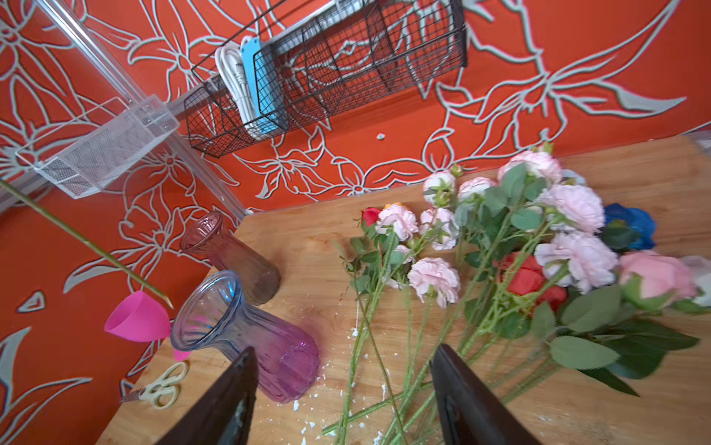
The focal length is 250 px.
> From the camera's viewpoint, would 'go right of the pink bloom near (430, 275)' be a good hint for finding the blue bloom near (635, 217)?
Yes.
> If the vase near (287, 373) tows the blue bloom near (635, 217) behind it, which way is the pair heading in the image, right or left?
Left.
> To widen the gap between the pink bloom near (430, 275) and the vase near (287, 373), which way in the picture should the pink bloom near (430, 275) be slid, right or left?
Right.
